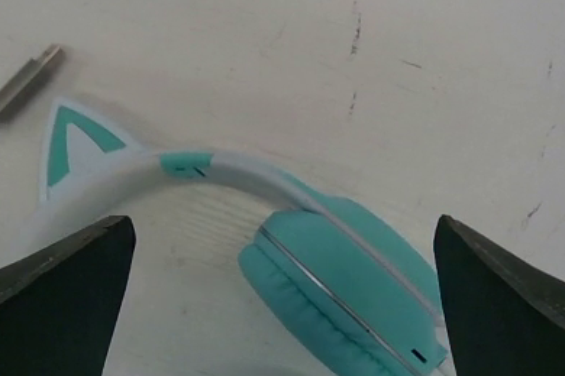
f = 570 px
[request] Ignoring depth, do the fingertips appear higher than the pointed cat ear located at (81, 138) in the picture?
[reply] No.
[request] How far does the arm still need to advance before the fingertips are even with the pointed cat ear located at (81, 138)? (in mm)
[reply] 86 mm along the approach axis.
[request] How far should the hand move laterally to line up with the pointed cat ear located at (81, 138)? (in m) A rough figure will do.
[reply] Just about 0.09 m to the left.
